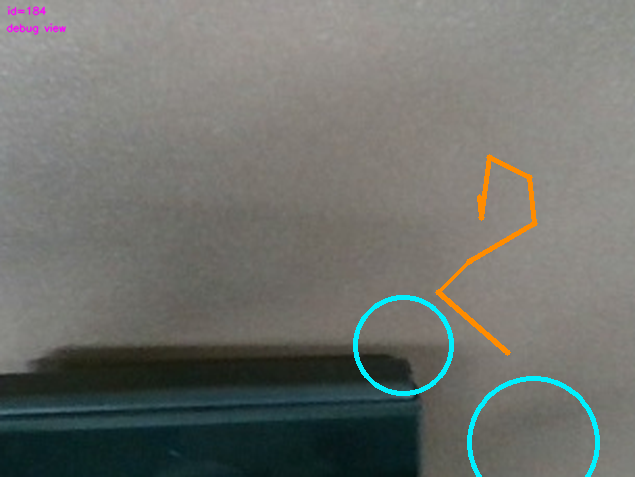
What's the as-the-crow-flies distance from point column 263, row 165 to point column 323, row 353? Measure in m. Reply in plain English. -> As the crow flies, point column 263, row 165 to point column 323, row 353 is 0.03 m.
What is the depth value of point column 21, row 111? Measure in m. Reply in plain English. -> The photo places point column 21, row 111 at a depth of 0.12 m.
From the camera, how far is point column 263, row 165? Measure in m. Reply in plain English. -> The range from the camera to point column 263, row 165 is 0.12 m.
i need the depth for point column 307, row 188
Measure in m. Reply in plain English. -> The distance between the camera and point column 307, row 188 comes out to 0.12 m.
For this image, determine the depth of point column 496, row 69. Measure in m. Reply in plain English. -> The camera depth at point column 496, row 69 is 0.12 m.
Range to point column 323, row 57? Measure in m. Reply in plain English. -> Measured from the camera, point column 323, row 57 is 0.12 m away.
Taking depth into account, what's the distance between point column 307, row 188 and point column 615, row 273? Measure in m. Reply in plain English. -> The actual distance between point column 307, row 188 and point column 615, row 273 is close to 0.05 m.
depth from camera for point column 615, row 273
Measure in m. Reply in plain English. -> In this image, the depth of point column 615, row 273 is roughly 0.12 m.
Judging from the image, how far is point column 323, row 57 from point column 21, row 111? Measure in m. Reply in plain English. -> The 3D distance between point column 323, row 57 and point column 21, row 111 comes to 0.05 m.
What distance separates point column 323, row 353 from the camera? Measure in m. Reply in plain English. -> Seen from the camera, point column 323, row 353 lies at a depth of 0.13 m.
